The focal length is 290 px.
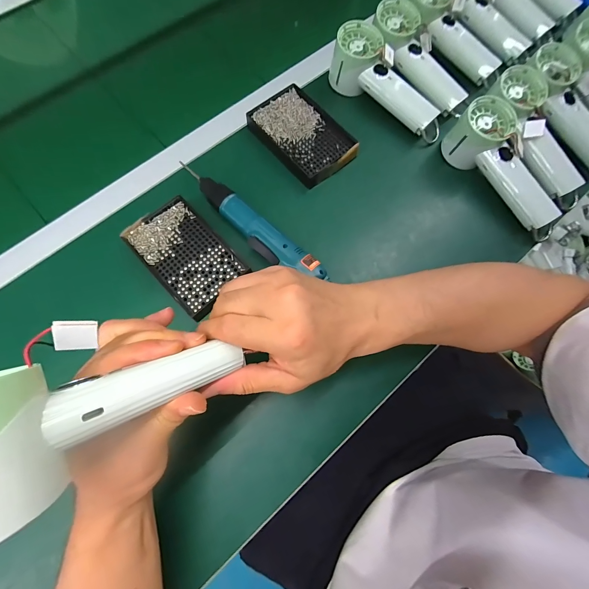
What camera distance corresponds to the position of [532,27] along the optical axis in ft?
1.556

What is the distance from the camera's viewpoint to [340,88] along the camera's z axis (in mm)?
432

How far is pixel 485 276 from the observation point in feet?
0.912

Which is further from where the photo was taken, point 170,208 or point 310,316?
point 170,208

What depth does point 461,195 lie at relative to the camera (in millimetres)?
402

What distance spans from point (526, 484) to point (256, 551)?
1.284 ft

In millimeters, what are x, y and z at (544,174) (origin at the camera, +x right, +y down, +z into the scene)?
(320, -153, 373)

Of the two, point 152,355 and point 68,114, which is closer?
point 152,355

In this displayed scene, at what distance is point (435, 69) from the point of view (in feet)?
1.353

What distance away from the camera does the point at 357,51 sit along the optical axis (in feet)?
1.320

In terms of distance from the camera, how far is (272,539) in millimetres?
461

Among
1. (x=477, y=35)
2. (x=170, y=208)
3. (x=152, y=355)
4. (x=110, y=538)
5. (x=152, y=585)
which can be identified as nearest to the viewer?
(x=152, y=355)

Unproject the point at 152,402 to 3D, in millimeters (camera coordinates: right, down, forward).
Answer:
(-82, 62, 168)

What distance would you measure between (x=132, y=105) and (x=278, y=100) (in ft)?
0.836

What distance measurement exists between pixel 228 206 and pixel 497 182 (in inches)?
13.61

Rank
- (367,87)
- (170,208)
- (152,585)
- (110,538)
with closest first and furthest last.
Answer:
(110,538) → (152,585) → (170,208) → (367,87)

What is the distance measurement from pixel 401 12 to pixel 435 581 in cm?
67.6

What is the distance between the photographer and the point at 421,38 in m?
0.420

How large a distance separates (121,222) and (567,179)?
1.912 feet

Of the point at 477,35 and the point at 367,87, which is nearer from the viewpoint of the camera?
the point at 367,87

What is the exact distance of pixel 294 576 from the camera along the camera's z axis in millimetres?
437

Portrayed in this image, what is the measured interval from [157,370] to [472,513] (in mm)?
307

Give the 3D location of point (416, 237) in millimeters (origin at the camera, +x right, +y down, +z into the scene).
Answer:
(159, -74, 379)
